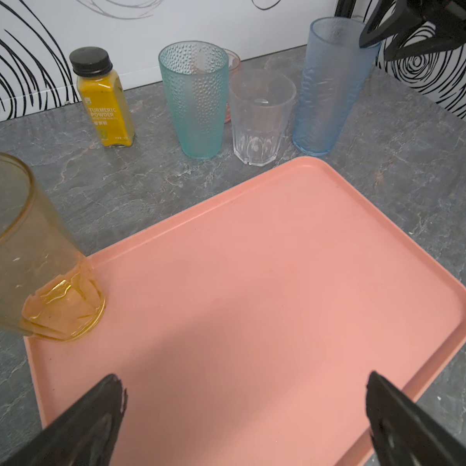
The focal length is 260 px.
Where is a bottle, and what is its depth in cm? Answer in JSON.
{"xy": [98, 81], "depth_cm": 30.7}
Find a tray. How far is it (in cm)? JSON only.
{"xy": [274, 293], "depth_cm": 27.0}
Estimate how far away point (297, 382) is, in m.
0.228
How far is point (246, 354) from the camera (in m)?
0.238
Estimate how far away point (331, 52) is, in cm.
28.6
